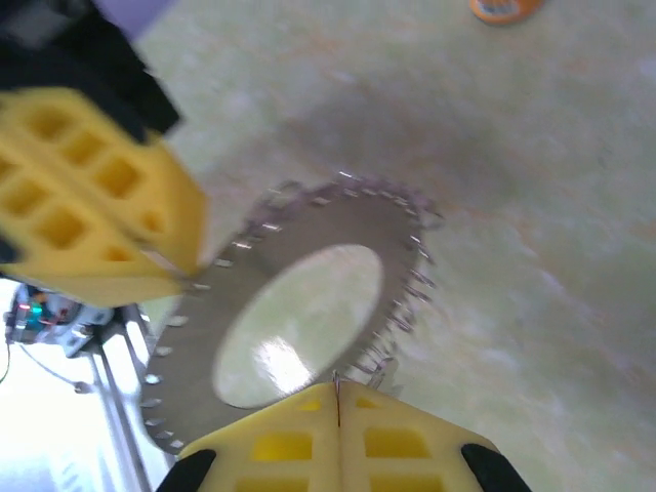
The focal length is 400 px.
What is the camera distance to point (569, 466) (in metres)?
0.20

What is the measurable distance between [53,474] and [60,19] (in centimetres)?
37.2

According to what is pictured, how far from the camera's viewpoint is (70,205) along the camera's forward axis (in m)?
0.10

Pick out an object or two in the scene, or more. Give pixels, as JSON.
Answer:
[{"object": "keyring", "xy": [297, 308]}]

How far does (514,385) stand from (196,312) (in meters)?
0.19

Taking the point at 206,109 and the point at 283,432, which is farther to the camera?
the point at 206,109

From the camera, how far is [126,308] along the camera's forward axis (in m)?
0.36

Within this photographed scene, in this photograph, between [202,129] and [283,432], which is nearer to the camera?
[283,432]

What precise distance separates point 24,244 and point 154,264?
3.1cm

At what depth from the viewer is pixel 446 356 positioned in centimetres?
24.2

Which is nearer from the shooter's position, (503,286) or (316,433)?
(316,433)

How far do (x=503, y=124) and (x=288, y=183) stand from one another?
0.17m

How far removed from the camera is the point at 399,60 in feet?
1.07

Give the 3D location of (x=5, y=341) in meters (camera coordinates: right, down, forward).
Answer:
(-0.345, 0.101, 0.419)

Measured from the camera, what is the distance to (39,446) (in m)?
0.35

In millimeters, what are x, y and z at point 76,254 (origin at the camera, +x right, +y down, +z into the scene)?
(-64, 2, 99)

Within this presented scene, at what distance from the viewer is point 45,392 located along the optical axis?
1.220ft

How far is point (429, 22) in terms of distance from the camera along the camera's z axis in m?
0.33
